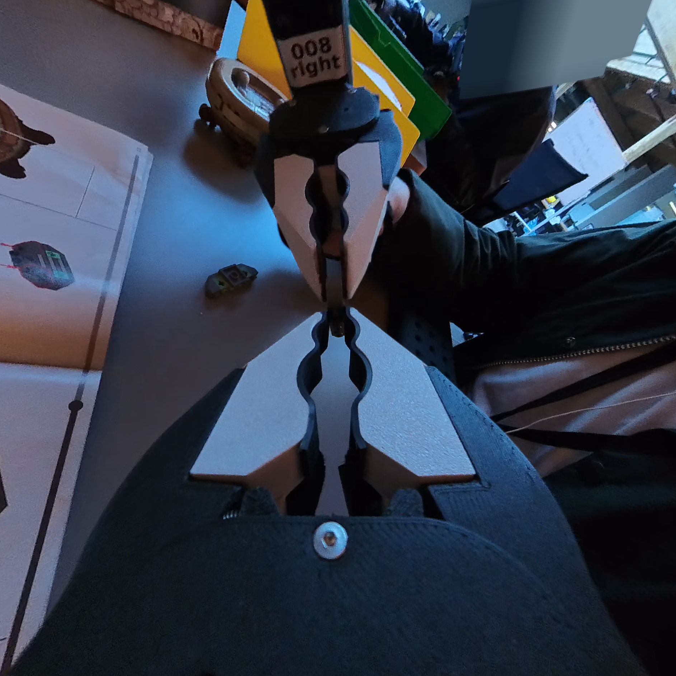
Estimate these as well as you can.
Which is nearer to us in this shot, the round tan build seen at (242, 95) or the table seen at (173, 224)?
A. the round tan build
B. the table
B.

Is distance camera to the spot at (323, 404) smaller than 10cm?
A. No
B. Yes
A.

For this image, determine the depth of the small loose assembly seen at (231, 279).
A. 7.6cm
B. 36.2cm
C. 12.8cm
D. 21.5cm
D.

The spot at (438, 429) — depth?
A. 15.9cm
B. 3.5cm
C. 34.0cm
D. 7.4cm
D.

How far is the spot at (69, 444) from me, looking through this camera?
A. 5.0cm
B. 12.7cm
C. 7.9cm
B.

